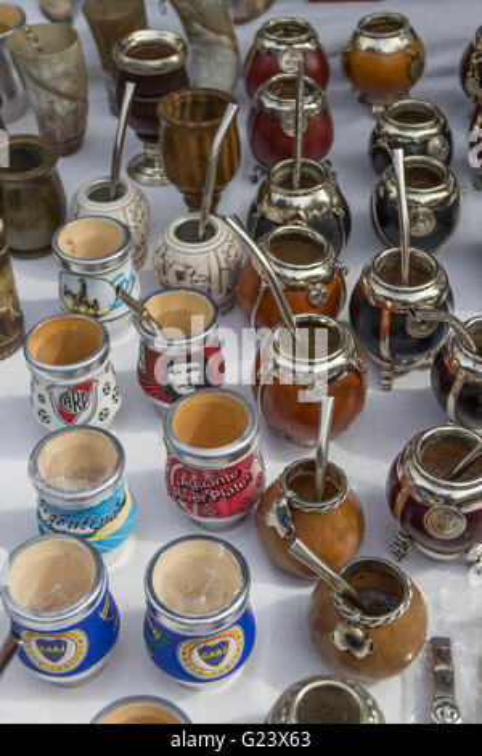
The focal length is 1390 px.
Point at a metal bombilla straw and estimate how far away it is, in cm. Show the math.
Location: (214, 168)
Edge pixels: (200, 240), (228, 103)
Apparent size = √((228 - 200)² + (240 - 103)²) = 140 px
Physical size ≈ 11.8 cm
Distance from the camera = focal length × physical size / apparent size = 1390 × 11.8 / 140 = 117.2 cm
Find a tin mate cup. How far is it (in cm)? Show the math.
Location: (198, 610)
Edge pixels: (195, 536), (204, 689)
Apparent size = √((204 - 195)² + (689 - 536)²) = 153 px
Physical size ≈ 10.2 cm
Distance from the camera = focal length × physical size / apparent size = 1390 × 10.2 / 153 = 92.7 cm
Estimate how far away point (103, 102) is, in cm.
150.3
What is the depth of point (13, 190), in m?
1.23
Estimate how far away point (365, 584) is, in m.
0.94
